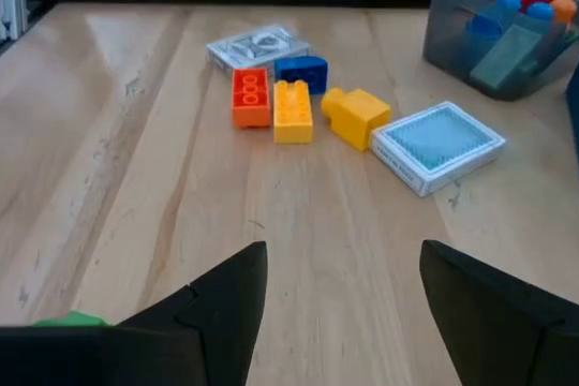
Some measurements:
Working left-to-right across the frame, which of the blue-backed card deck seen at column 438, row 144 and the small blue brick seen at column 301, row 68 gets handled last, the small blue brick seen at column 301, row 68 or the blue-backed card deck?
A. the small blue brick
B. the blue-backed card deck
B
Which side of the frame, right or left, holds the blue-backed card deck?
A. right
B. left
A
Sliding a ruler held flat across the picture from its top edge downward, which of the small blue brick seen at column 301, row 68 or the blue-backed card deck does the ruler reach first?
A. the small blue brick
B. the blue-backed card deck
A
